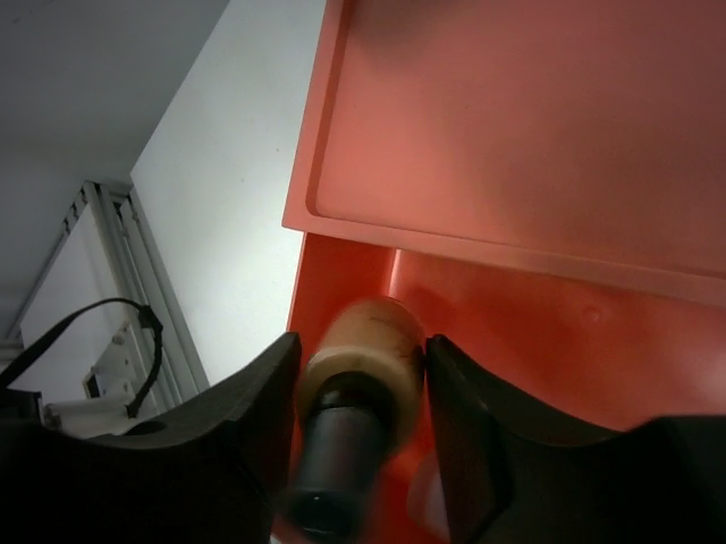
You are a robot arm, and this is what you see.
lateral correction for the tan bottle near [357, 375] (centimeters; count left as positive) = 0.1
